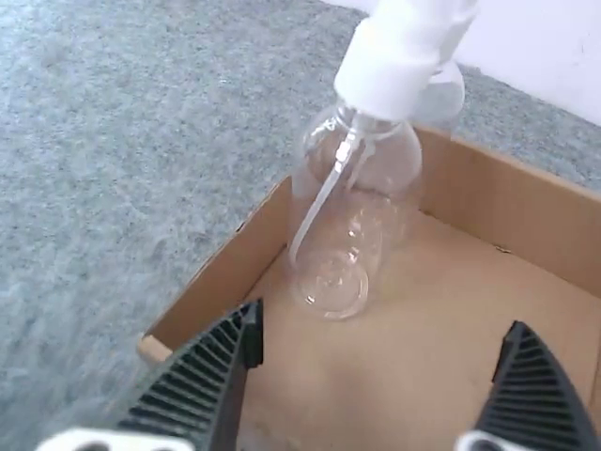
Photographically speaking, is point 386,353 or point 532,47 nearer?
point 386,353

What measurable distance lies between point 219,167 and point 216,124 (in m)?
0.038

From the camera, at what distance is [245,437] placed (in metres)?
0.163

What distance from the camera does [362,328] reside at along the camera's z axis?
19.4cm

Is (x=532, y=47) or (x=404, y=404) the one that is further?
(x=532, y=47)

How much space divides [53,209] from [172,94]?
111 millimetres

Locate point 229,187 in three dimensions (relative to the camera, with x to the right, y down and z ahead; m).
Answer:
(-0.045, -0.022, 0.240)

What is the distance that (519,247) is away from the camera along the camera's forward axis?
21.9 centimetres

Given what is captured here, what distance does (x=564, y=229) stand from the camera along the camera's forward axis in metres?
0.198

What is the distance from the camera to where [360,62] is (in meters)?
0.109

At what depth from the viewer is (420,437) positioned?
16.8 centimetres

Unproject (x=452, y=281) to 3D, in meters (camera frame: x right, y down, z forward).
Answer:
(0.071, 0.028, 0.212)

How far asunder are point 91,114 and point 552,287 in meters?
0.284

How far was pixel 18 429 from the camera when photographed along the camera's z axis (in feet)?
0.519

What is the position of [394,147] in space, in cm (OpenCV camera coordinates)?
(2.6, -2.4, 12.7)

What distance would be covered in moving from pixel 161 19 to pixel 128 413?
34.2cm

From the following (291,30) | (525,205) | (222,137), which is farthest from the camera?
(291,30)

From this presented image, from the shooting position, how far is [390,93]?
10.9 cm

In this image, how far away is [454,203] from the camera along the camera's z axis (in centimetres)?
22.1

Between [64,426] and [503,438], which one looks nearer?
[503,438]

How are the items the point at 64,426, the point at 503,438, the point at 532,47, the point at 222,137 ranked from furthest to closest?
1. the point at 532,47
2. the point at 222,137
3. the point at 64,426
4. the point at 503,438

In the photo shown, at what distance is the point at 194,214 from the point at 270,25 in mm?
203

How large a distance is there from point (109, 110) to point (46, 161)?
0.173 feet
